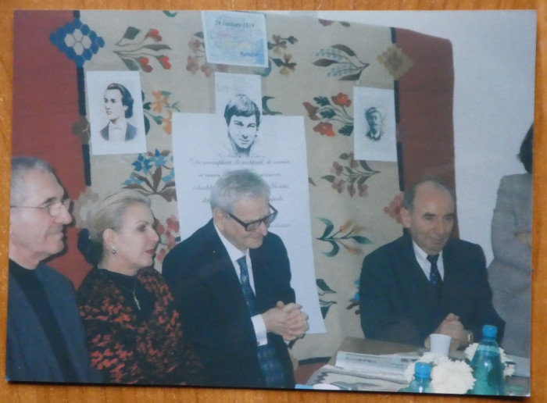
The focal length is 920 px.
Between the two, the framed sketch of man at pixel [116, 112] and the eyeglasses at pixel [50, 207], which is the larger? Answer in a sentence.

When the framed sketch of man at pixel [116, 112] is compared to the eyeglasses at pixel [50, 207], the one with the greater longest dimension is the framed sketch of man.

What would a ruler say the floral arrangement at pixel [455, 371] is, lengthwise? Answer in a sentence.

The longest measurement of the floral arrangement at pixel [455, 371] is around 1.1 ft.

What's the distance between the floral arrangement at pixel [455, 371] and the woman's necklace at pixel [129, 290]? Answer in a sentence.

As the crow flies, the floral arrangement at pixel [455, 371] to the woman's necklace at pixel [129, 290] is 3.3 ft.

